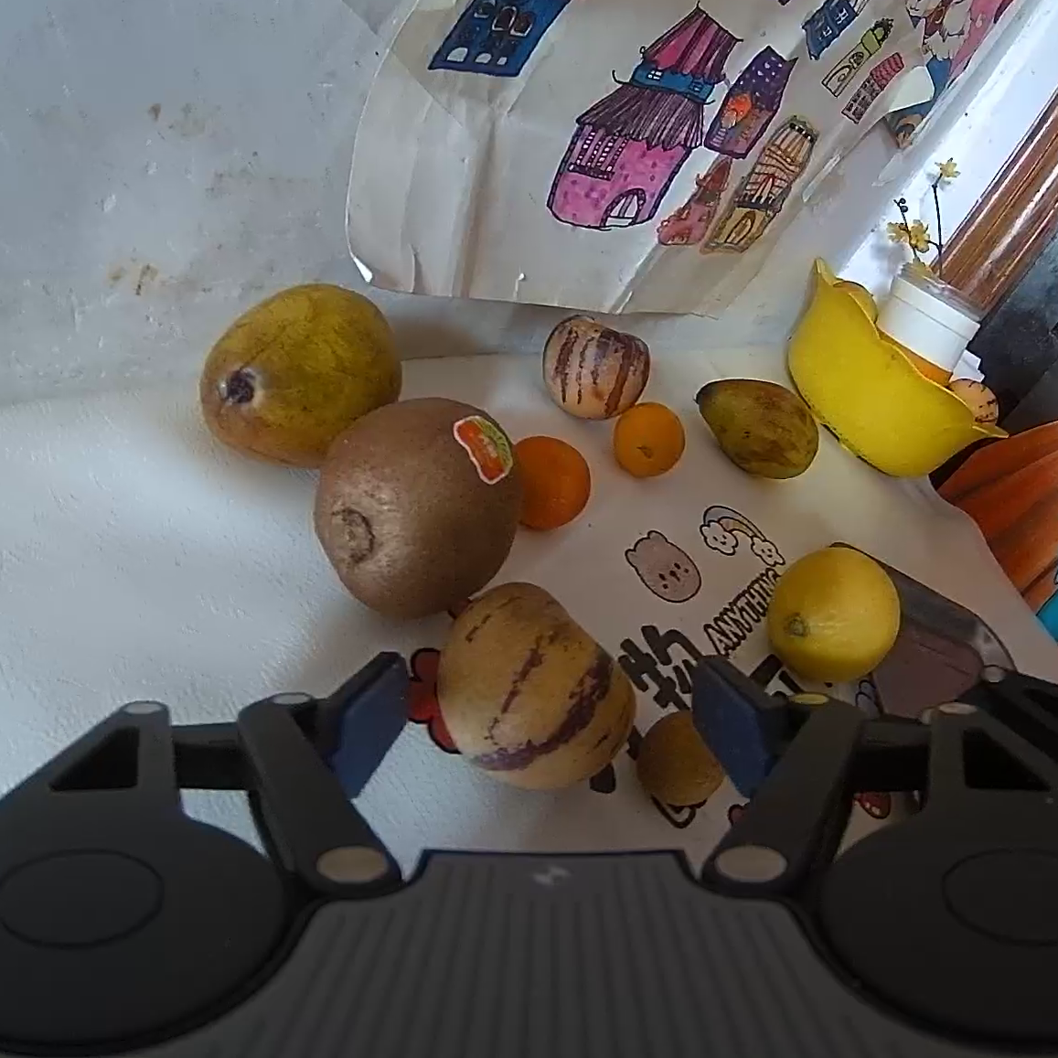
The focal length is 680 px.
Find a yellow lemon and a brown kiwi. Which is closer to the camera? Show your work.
Yellow lemon: at (837, 605), depth: about 24.0 cm
Brown kiwi: at (420, 494), depth: about 15.6 cm
Comparison: 15.6 < 24.0
Answer: brown kiwi
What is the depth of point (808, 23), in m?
0.250
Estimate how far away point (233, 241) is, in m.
0.179
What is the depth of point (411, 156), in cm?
18.8
